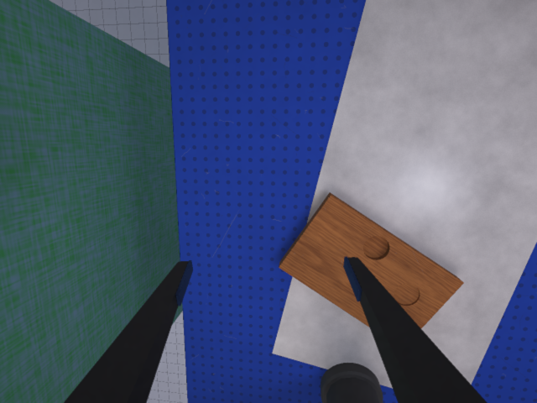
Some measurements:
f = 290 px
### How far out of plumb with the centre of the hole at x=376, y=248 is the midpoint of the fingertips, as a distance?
About 137 millimetres

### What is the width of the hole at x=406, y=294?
About 33 millimetres

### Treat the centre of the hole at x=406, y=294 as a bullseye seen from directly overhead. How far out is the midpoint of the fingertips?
About 211 millimetres

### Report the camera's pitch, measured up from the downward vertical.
About 13°

